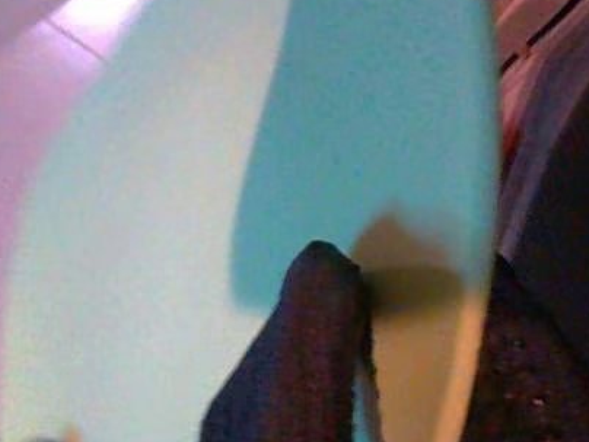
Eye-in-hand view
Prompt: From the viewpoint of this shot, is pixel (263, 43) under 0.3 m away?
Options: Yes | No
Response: Yes

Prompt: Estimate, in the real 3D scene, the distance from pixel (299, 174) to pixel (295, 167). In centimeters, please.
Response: 0.3 cm

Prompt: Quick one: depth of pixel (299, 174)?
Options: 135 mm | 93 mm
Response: 135 mm

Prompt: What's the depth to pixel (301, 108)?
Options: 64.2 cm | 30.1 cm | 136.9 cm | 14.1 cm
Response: 14.1 cm

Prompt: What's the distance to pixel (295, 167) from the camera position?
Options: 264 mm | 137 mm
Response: 137 mm

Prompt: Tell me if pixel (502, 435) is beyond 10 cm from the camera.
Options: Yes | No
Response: No

